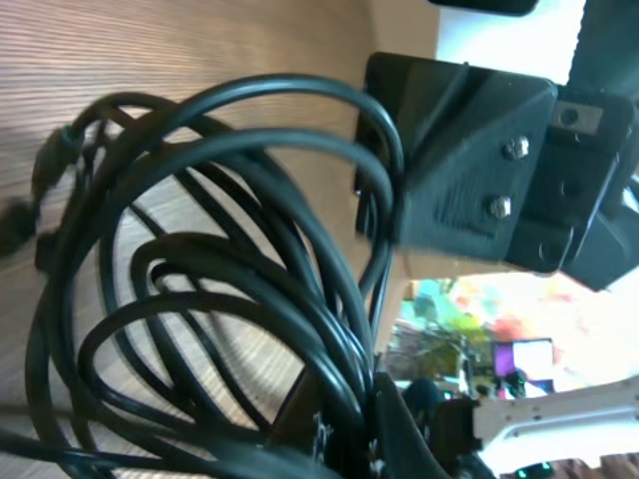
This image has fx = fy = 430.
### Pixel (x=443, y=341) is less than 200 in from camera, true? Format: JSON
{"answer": true}

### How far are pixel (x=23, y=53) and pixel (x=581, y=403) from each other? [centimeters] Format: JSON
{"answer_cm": 48.6}

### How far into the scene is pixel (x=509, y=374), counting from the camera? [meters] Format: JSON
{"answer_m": 2.241}

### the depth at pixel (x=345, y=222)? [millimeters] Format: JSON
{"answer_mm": 567}

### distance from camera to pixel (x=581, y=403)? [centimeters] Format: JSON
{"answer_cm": 39.2}

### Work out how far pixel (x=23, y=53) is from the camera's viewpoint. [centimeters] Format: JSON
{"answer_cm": 19.0}

